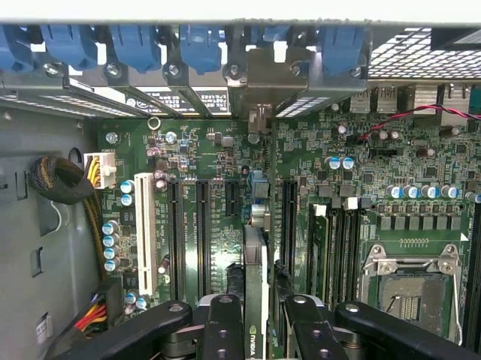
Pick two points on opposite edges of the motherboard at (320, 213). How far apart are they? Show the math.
True size ≈ 27.5 cm
Edge pixels: (101, 197), (473, 225)
Apparent size = √((473 − 101)² + (225 − 197)²) = 373 px
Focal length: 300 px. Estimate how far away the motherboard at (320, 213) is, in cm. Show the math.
Depth = focal length × true size / apparent size = 300 × 27.5 / 373 = 22.1 cm
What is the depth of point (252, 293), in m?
0.131
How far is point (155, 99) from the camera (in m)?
0.133
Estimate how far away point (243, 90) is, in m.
0.106
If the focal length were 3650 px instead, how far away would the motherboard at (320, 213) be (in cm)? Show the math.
Depth = focal length × true size / apparent size = 3650 × 27.5 / 373 = 269.1 cm
